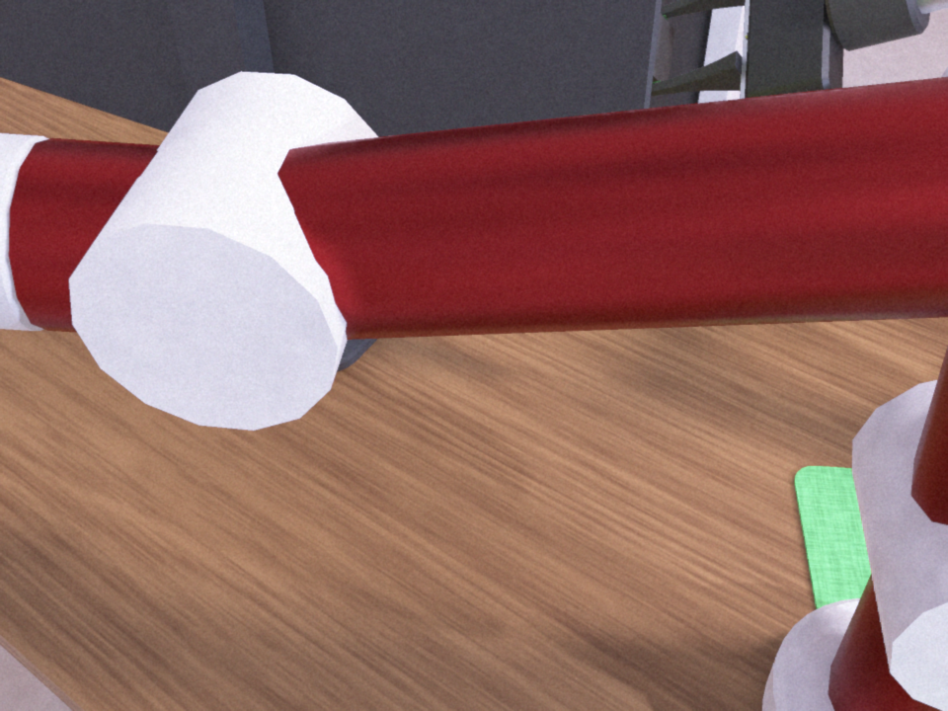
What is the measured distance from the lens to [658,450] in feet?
2.04

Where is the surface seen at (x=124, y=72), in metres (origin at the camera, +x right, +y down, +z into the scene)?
(-0.249, -0.202, 0.713)

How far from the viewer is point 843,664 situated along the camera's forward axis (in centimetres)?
44.2

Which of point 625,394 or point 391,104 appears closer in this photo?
point 391,104

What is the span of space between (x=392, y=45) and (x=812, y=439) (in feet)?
1.15

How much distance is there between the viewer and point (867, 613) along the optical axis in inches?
16.29

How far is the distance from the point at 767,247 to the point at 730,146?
30mm

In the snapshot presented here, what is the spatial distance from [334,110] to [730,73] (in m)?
0.40

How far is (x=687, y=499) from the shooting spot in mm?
595

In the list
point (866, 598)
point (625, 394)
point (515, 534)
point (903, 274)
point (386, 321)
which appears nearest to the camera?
point (903, 274)

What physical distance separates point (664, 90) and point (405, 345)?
0.26 meters

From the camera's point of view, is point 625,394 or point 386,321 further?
point 625,394

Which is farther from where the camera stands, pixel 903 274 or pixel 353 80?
pixel 353 80

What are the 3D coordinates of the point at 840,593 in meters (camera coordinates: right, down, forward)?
(0.199, 0.129, 0.543)

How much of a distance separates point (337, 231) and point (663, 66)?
48.9 centimetres

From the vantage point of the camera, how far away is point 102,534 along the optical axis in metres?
0.58

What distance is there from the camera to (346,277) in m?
0.31

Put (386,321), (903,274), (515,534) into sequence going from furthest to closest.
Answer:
(515,534), (386,321), (903,274)

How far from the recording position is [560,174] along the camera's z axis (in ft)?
0.95

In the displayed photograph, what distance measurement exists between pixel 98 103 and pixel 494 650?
19.92 inches

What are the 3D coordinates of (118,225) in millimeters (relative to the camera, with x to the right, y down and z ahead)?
(-108, -40, 304)

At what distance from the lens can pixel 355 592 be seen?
550 mm

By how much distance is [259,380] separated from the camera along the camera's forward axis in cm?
33.5
